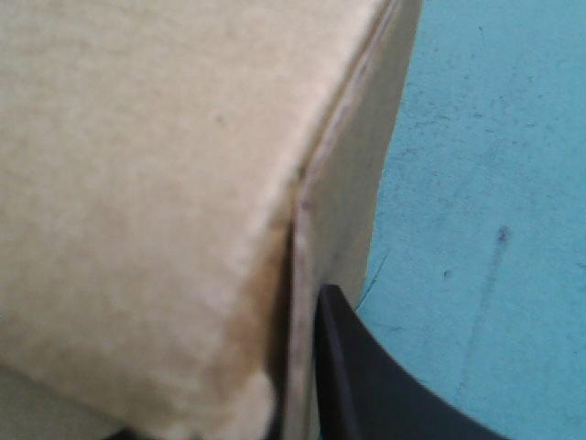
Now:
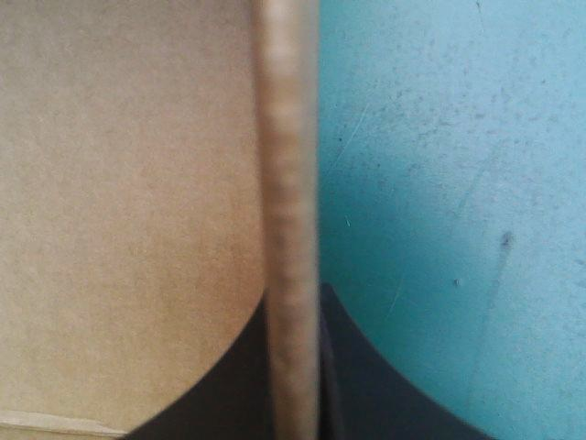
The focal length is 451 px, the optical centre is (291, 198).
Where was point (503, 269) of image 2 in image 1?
[499, 264]
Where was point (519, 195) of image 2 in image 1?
[517, 192]
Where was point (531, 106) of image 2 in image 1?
[528, 115]
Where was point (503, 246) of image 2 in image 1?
[499, 240]
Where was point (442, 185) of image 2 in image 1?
[437, 173]
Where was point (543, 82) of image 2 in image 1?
[539, 96]
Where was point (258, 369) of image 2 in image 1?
on the gripper
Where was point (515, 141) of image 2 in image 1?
[513, 142]
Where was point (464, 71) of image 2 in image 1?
[465, 77]
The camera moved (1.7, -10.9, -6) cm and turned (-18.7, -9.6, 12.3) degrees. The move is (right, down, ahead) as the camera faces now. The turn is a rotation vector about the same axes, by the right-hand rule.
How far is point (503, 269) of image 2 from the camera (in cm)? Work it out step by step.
Match in image 1: (499, 264)
Lens distortion: small
With the camera's turn undone = (499, 264) rotated by (18.7, 9.6, -12.3) degrees = (600, 54)
Parallax in y = 54 - 269 = -215 px
Pixels from centre = 54 - 198 = -144 px
Depth = (focal length · move down - pixels from centre · move ahead) / parallax = (451 · (-10.9) - (-144) · (-6)) / (-215) = (-4915.9 - 864) / (-215) = -5779.9 / (-215) = 26.9 cm
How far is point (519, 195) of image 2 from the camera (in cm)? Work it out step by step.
Match in image 1: (517, 192)
Lens distortion: small
With the camera's turn undone = (517, 192) rotated by (18.7, 9.6, -12.3) degrees = (621, -39)
Parallax in y = -39 - 195 = -234 px
Pixels from centre = -39 - 198 = -237 px
Depth = (focal length · move down - pixels from centre · move ahead) / parallax = (451 · (-10.9) - (-237) · (-6)) / (-234) = (-4915.9 - 1422) / (-234) = -6337.9 / (-234) = 27.1 cm
